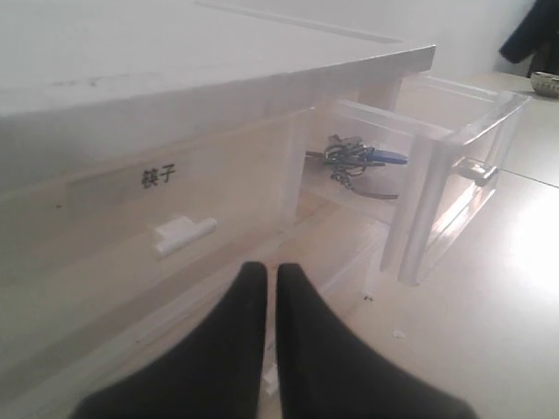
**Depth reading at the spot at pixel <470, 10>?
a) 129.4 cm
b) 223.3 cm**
a) 129.4 cm

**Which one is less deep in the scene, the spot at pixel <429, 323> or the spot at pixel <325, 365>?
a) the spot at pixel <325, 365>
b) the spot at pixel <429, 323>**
a) the spot at pixel <325, 365>

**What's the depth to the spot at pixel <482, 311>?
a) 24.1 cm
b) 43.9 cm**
b) 43.9 cm

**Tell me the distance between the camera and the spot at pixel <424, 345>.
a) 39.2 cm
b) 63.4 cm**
a) 39.2 cm

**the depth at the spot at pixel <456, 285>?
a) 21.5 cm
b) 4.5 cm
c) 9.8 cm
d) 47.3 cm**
d) 47.3 cm

